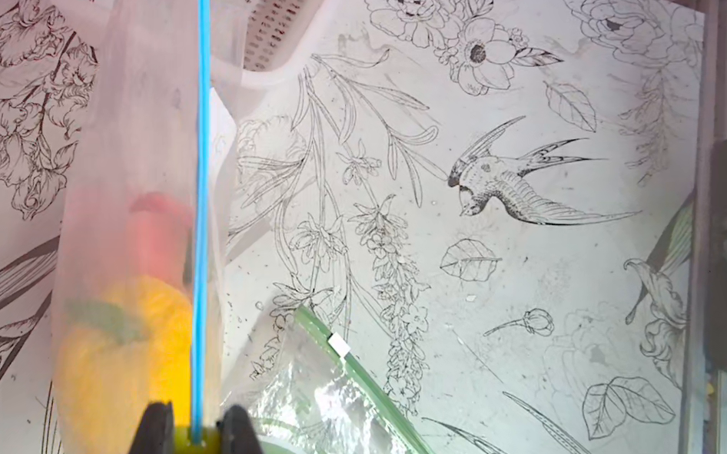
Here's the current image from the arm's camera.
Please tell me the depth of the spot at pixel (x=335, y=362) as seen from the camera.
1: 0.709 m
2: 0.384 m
2

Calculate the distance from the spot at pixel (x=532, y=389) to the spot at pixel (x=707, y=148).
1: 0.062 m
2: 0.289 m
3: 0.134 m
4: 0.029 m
2

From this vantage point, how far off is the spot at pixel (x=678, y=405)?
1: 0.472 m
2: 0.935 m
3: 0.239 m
1

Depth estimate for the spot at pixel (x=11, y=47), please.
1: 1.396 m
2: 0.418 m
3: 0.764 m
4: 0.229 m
2

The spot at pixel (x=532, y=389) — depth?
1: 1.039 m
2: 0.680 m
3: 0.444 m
3

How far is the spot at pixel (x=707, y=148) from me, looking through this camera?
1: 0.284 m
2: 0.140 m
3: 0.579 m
3

